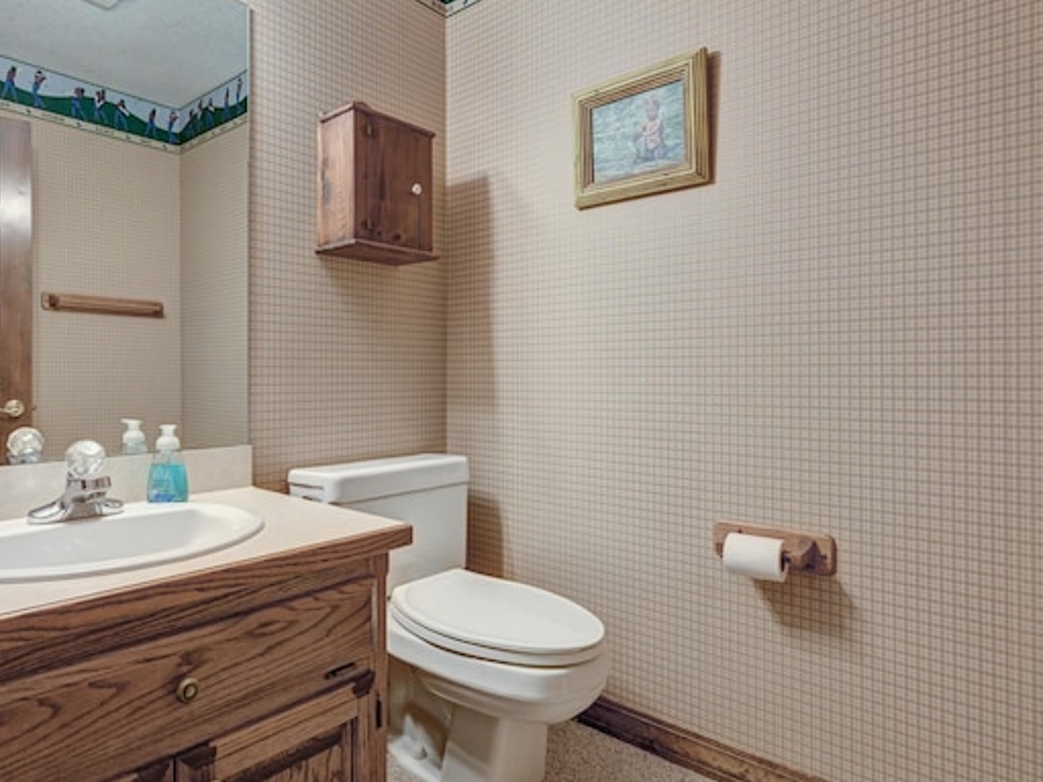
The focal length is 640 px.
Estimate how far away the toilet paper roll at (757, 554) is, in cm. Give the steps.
Endpoints: (721, 553), (785, 564)
Physical size: about 14.5 cm
Size in the image = sqrt((785 - 721)^2 + (564 - 553)^2) = 65 px
Depth = focal length * physical size / size in the image = 640 * 14.5 / 65 = 142.8 cm
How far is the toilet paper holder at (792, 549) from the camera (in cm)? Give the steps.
Endpoints: (712, 541), (837, 557)
Physical size: about 27.9 cm
Size in the image = sqrt((837 - 712)^2 + (557 - 541)^2) = 126 px
Depth = focal length * physical size / size in the image = 640 * 27.9 / 126 = 141.7 cm
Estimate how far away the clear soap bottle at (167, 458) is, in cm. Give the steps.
Endpoints: (168, 424), (167, 503)
Physical size: about 17.0 cm
Size in the image = sqrt((168 - 167)^2 + (503 - 424)^2) = 79 px
Depth = focal length * physical size / size in the image = 640 * 17.0 / 79 = 137.7 cm
